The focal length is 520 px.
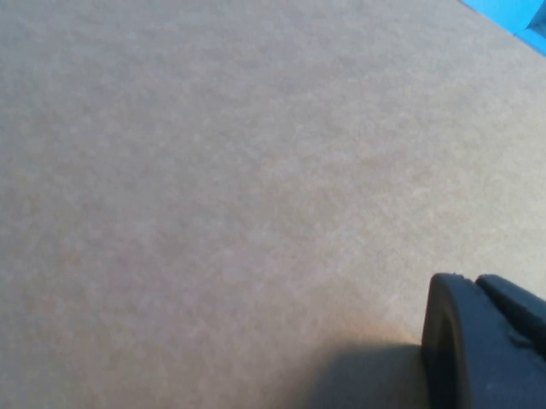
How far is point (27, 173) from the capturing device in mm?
141

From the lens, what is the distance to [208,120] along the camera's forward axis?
6.93 inches

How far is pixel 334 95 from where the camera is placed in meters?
0.210

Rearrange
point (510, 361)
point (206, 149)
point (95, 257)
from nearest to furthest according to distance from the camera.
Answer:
point (510, 361) < point (95, 257) < point (206, 149)

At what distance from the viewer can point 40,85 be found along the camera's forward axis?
0.164 meters

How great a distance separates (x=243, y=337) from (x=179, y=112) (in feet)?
0.274

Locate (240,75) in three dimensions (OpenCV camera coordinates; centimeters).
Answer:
(-1.3, -5.1, 19.9)

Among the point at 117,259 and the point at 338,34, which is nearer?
the point at 117,259

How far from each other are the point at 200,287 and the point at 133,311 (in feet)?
0.057

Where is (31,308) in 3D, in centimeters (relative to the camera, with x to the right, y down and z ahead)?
(-5.4, 2.2, 11.6)

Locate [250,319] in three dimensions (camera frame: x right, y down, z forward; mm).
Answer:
(-6, 28, 130)

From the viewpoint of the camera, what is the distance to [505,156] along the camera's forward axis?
0.216 metres

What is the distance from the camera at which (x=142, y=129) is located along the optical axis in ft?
0.537

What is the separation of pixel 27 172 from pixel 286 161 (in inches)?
3.07

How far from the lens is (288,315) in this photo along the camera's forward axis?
0.134 meters

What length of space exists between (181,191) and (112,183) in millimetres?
19

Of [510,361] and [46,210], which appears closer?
[510,361]

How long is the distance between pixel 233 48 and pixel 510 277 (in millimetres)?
134

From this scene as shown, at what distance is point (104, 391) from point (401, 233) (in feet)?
0.330

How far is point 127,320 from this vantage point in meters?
0.121

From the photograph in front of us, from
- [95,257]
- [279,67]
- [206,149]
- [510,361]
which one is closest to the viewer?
[510,361]

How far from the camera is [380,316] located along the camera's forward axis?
143 millimetres

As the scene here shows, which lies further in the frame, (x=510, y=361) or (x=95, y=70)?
(x=95, y=70)
